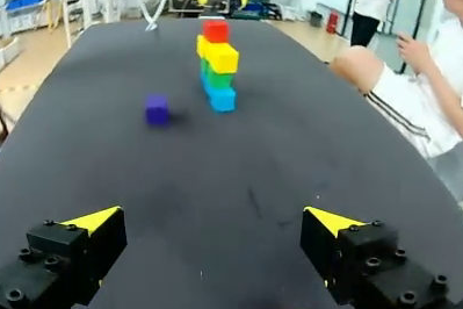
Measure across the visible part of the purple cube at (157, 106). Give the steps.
Real size ~ 4.0 cm
Endpoints: (157, 95), (157, 124)
Apparent size = 124 - 95 = 29 px
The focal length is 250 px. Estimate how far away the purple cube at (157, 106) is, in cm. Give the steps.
Distance from the camera = focal length * real size / apparent size = 250 * 4.0 / 29 = 34.5 cm
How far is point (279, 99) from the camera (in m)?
0.42
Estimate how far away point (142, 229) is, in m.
0.21
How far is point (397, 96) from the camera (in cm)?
68.1
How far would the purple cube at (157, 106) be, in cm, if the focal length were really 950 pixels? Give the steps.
Distance from the camera = focal length * real size / apparent size = 950 * 4.0 / 29 = 131.0 cm
